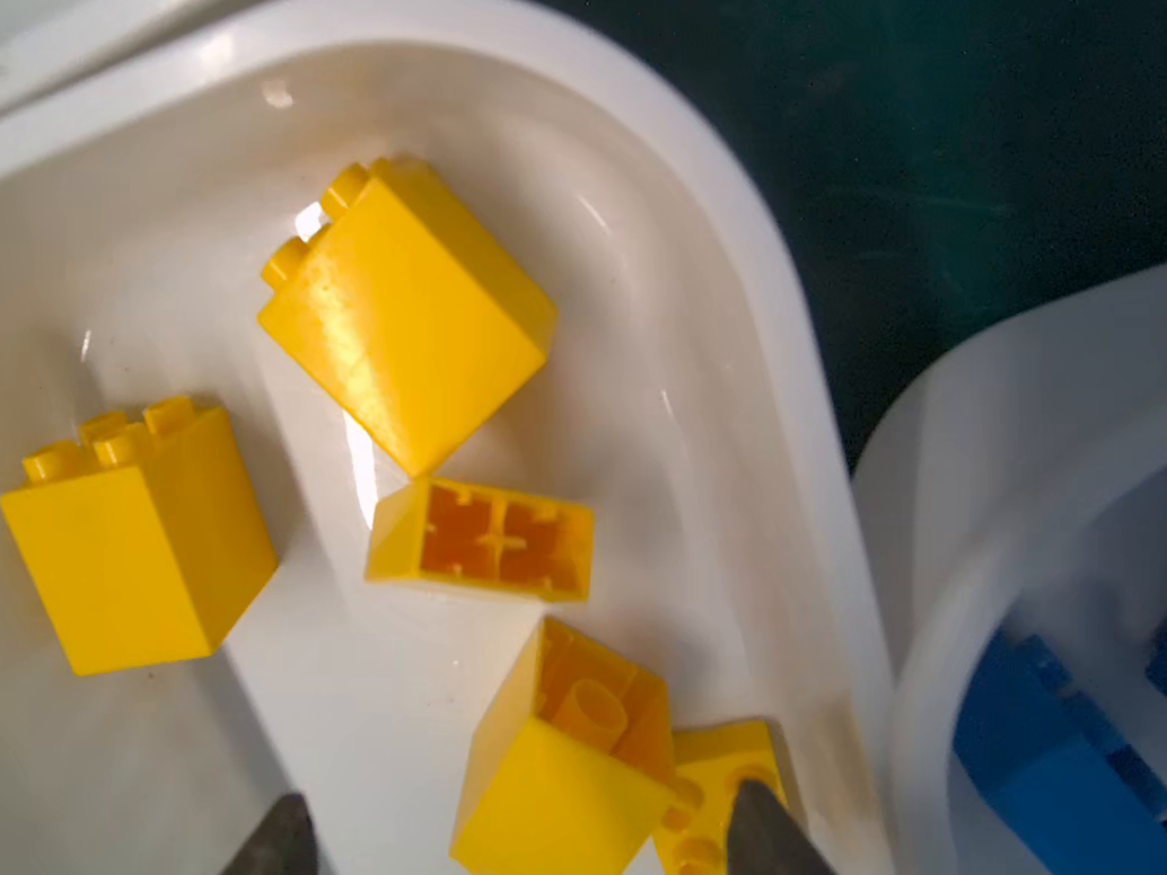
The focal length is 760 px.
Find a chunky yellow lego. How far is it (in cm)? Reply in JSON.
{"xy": [405, 307], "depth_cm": 12.1}
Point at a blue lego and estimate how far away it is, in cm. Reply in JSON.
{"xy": [1068, 786], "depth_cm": 13.2}
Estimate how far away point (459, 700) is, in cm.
17.8
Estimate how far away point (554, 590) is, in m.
0.138
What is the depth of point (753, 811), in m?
0.086
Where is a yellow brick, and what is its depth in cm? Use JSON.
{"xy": [571, 744], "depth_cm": 14.3}
